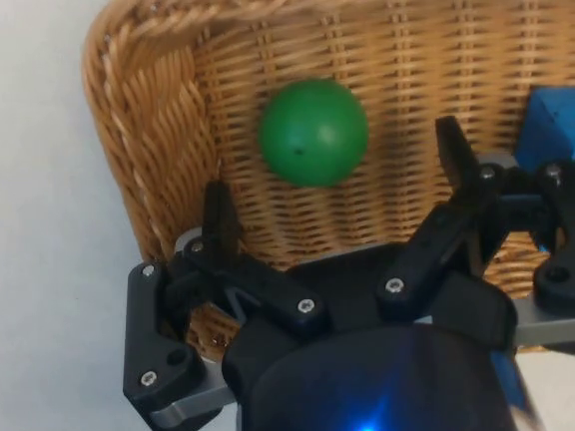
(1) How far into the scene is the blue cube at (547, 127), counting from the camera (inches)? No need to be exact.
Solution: Around 10 in.
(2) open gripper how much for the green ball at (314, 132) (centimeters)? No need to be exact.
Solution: Approximately 5 cm.
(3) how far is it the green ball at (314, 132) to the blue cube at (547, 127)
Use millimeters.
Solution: Estimated: 92 mm.
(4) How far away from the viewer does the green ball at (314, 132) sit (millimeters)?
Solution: Roughly 242 mm from the viewpoint.
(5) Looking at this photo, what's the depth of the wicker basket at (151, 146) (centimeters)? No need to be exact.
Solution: It's roughly 24 cm from the lens.
